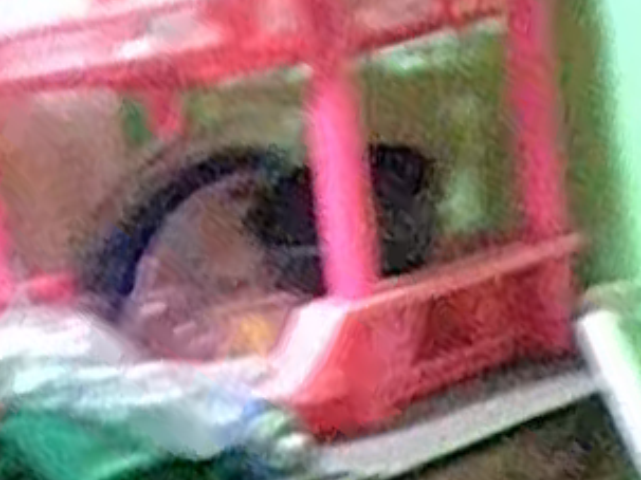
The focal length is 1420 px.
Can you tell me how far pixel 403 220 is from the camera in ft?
3.104

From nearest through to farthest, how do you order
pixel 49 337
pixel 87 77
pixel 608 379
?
pixel 49 337 → pixel 608 379 → pixel 87 77

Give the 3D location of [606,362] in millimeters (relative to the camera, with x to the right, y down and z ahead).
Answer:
(200, 86, 990)

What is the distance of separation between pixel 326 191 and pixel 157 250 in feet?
0.791

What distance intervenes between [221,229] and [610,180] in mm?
301

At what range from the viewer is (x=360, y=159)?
908 millimetres

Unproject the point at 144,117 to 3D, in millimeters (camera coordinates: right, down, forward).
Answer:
(-149, -104, 1220)

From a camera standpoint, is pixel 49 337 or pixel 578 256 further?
pixel 578 256

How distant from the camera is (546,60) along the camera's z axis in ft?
3.501

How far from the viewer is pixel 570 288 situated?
105.7cm

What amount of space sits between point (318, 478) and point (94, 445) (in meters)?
0.160

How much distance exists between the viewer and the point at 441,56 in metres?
1.156

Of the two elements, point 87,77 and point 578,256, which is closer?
point 578,256

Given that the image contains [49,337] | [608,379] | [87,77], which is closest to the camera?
[49,337]

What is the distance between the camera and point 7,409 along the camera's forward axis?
2.489ft

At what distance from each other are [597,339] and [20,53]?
1.648 ft

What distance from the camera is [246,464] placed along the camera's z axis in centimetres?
82.8

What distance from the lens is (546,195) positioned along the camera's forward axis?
1084mm

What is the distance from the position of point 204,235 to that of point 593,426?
333 mm

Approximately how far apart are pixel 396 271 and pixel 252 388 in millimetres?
176

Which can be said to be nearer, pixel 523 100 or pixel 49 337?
pixel 49 337

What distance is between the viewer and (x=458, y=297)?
3.188ft

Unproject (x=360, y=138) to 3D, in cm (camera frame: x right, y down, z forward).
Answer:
(2.6, -6.4, 90.9)
